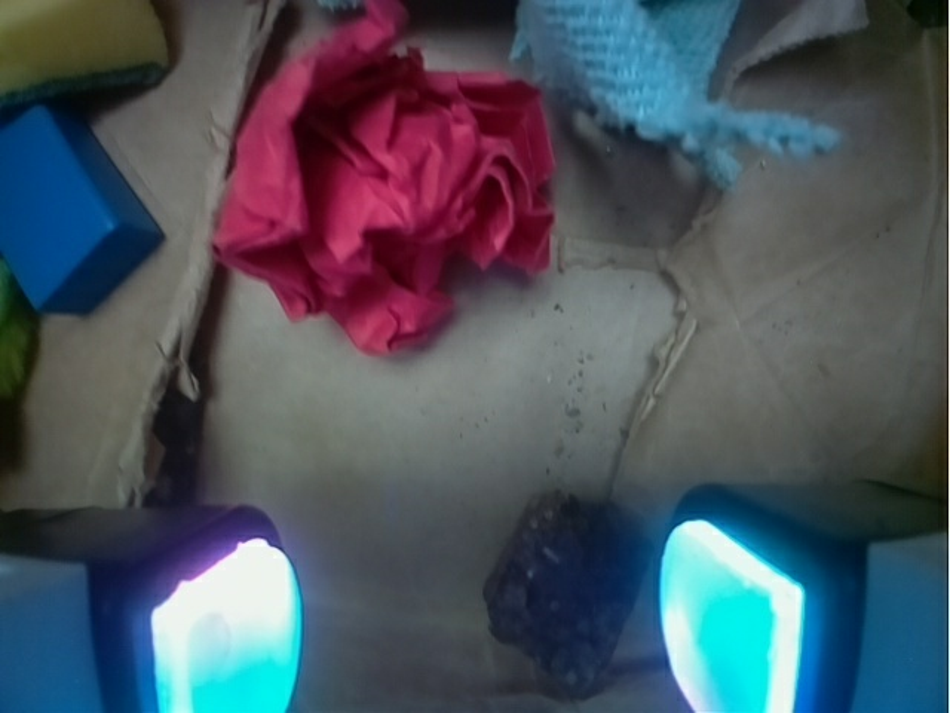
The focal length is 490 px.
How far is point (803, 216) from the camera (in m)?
0.10
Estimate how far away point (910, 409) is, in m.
0.10
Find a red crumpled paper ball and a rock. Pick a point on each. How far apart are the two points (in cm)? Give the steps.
Red crumpled paper ball: at (394, 186), depth: about 6.9 cm
Rock: at (567, 593), depth: about 9.7 cm
Gap in the image plane: about 7.8 cm
Depth gap = 9.7 - 6.9 = 2.8 cm
Total distance = sqrt(gap in the image plane^2 + depth gap^2) = sqrt(7.8^2 + 2.8^2) = 8.3 cm
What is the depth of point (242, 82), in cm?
11.1
